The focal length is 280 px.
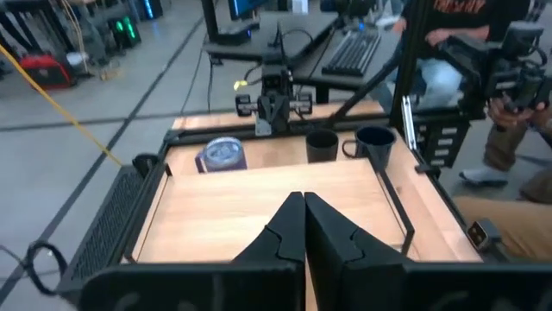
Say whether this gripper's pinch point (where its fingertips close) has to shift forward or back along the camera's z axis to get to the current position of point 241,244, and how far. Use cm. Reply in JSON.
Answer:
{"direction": "forward", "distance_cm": 31.0}

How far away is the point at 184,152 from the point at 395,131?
64.6cm

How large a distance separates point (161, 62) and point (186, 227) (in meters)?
3.995

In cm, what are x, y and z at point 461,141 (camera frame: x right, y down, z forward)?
(59.0, -5.4, 89.5)

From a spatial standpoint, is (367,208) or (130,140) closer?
(367,208)

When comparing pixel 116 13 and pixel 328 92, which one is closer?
pixel 328 92

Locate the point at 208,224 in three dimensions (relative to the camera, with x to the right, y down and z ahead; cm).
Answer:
(-11.3, 10.7, 45.2)

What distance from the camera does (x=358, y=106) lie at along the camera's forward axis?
3.086 feet

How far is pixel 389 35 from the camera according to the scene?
126.5 centimetres

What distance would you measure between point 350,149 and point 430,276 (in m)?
0.763

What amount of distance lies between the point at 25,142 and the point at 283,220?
3.440 meters

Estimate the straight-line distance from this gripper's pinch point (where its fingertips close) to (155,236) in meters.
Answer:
0.403

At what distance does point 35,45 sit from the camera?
363.0 cm

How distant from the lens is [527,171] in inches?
71.25

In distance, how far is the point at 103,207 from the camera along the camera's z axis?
1.097 metres

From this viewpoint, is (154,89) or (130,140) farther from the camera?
(154,89)

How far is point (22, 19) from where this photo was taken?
3.466m

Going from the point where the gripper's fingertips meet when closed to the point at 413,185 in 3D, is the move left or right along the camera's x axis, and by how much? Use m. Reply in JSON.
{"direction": "right", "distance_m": 0.319}

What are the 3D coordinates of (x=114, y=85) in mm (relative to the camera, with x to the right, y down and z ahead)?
(-2016, -883, 3402)

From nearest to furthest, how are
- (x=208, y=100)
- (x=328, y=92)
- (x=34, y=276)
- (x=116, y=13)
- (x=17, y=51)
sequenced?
(x=328, y=92) < (x=34, y=276) < (x=208, y=100) < (x=17, y=51) < (x=116, y=13)

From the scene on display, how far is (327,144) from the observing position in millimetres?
669

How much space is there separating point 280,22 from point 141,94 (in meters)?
2.343

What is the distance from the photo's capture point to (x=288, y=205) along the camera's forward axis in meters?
0.093

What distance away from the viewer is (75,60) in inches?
140.62

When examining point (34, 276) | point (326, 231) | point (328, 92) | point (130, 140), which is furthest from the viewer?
point (130, 140)

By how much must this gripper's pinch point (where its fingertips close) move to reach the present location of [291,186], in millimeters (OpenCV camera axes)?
(14, 31, 393)

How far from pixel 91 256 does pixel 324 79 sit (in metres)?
1.019
